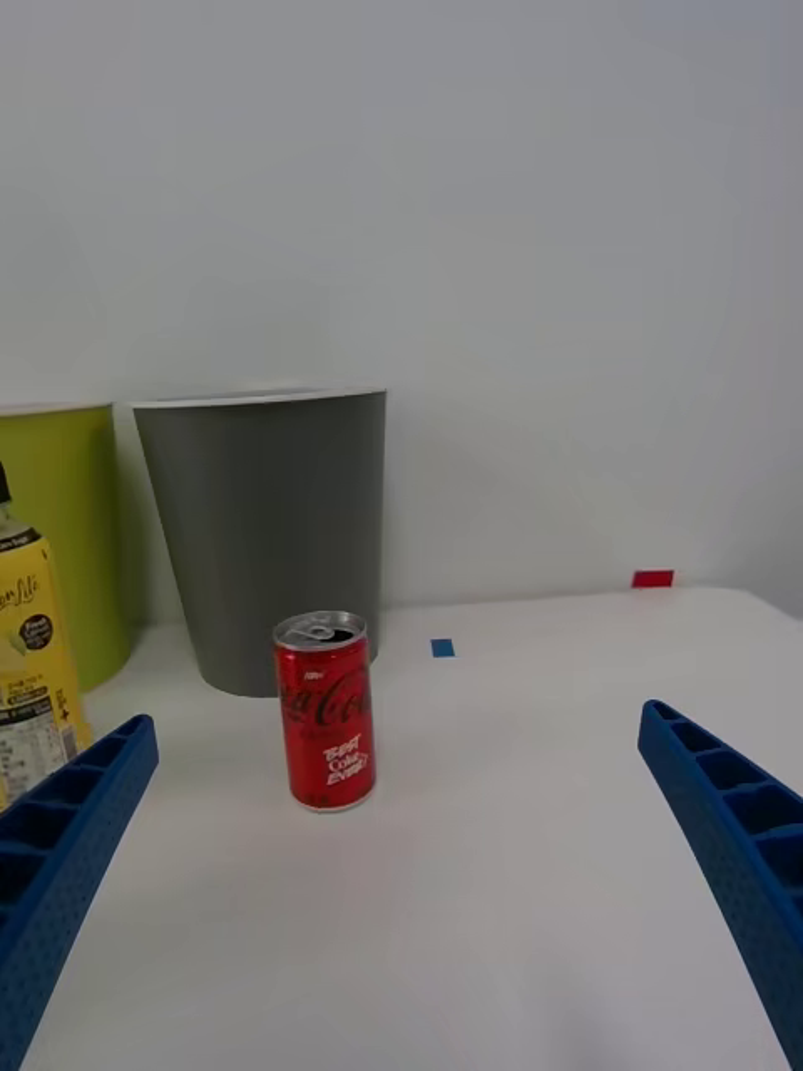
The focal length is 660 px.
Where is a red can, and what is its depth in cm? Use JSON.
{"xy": [325, 710], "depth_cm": 35.7}
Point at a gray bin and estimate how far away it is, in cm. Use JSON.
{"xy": [265, 536], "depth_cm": 47.3}
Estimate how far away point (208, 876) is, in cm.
33.3
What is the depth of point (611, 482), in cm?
67.5
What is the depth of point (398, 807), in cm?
37.8
